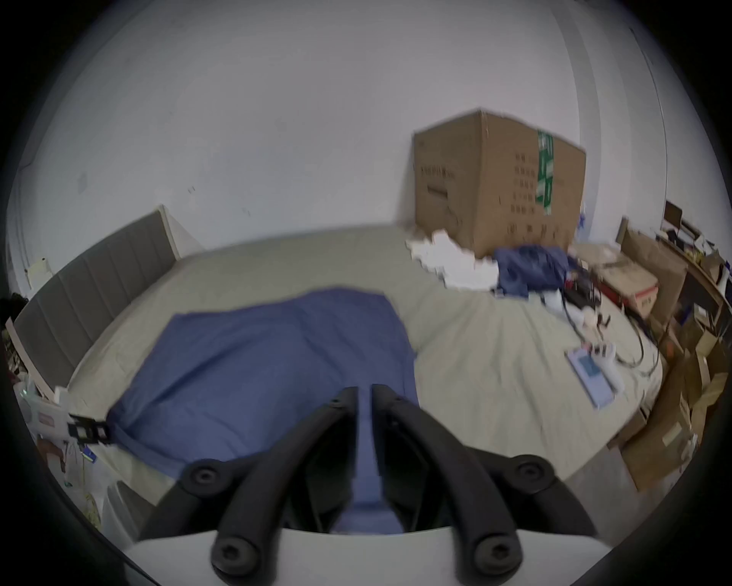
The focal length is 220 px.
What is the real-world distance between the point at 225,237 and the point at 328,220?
0.62m

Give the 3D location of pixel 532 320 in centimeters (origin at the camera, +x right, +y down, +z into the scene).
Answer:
(38.7, 6.2, 40.4)

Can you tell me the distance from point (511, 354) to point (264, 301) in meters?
0.59

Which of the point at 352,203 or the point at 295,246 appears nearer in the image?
the point at 295,246

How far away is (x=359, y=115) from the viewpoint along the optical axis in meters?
0.82

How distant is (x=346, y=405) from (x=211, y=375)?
0.40m

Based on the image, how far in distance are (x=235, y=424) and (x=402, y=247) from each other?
2.420ft

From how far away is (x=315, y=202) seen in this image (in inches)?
40.69

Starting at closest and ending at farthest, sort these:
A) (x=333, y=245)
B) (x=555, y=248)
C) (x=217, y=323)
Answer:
1. (x=217, y=323)
2. (x=555, y=248)
3. (x=333, y=245)

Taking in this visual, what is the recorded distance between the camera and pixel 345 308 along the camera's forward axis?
46.1 centimetres

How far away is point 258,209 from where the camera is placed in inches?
39.81

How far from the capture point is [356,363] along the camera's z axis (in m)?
0.35

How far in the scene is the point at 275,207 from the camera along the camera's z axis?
3.353 ft

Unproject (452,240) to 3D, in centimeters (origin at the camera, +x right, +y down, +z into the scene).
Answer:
(30.7, -18.9, 71.8)

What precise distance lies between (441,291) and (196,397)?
0.59 metres

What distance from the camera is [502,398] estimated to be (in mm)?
271

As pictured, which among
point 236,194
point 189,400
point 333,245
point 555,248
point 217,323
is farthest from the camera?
point 236,194

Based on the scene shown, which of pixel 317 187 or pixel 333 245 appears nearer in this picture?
pixel 333 245

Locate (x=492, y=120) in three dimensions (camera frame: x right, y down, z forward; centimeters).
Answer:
(33.4, -45.8, 38.6)

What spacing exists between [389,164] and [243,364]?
105.6cm

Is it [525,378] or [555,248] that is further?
[555,248]

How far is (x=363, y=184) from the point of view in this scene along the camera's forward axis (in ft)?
3.33

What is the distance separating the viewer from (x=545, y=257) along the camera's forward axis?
0.50 meters
